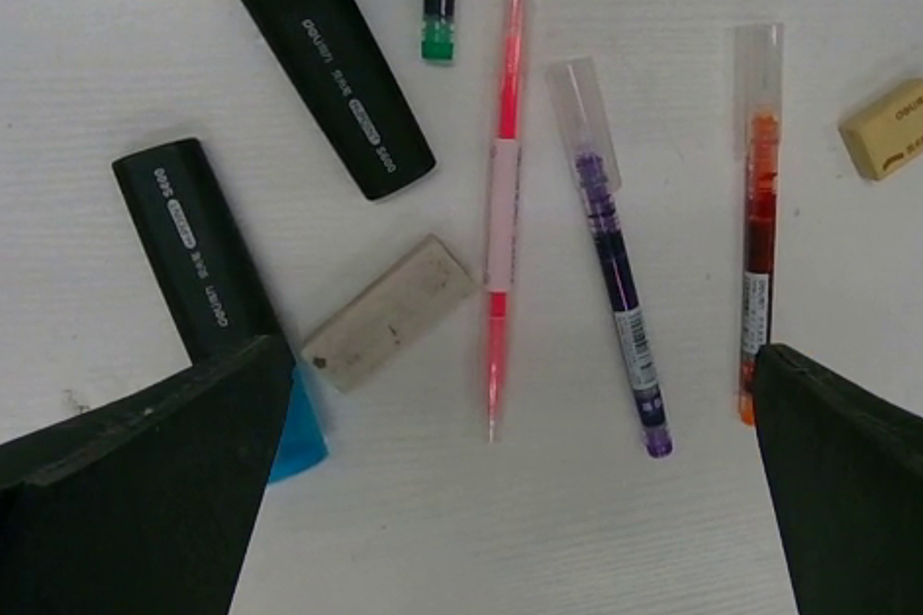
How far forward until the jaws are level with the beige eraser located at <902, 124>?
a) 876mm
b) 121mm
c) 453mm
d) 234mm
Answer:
b
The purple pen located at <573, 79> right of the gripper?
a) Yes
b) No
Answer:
a
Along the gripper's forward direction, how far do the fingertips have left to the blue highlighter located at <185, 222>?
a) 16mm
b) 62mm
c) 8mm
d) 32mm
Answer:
b
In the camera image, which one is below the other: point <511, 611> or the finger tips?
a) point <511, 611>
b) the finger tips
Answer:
a
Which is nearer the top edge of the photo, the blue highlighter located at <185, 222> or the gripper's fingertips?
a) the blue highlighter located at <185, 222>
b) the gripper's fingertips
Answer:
a
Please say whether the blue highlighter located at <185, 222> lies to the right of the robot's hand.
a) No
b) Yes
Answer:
a
